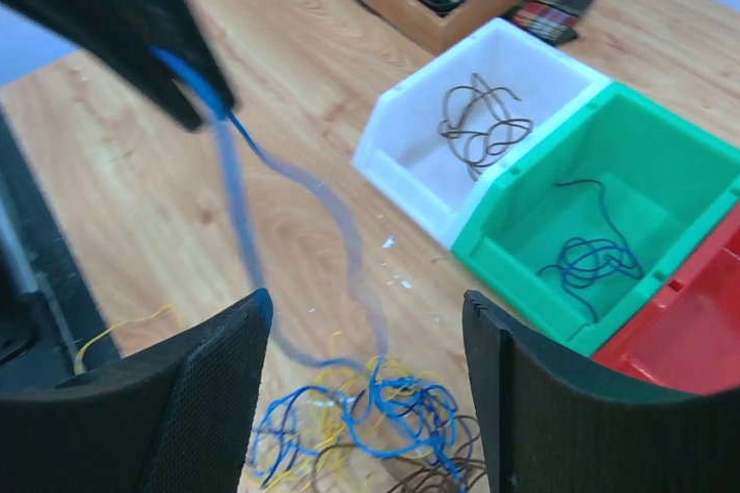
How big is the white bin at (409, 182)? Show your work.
True size ≈ 18.5 cm
Edge pixels: (389, 198), (541, 42)
Size in pixels = √((541 - 389)² + (198 - 42)²) = 218 px
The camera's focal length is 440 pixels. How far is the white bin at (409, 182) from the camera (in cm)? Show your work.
Distance = focal length · true size / size in pixels = 440 · 18.5 / 218 = 37.3 cm
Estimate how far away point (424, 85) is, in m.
0.372
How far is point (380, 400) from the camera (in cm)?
31.8
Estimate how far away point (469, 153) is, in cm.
42.0
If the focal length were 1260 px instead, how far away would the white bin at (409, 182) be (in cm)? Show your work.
Distance = focal length · true size / size in pixels = 1260 · 18.5 / 218 = 106.9 cm
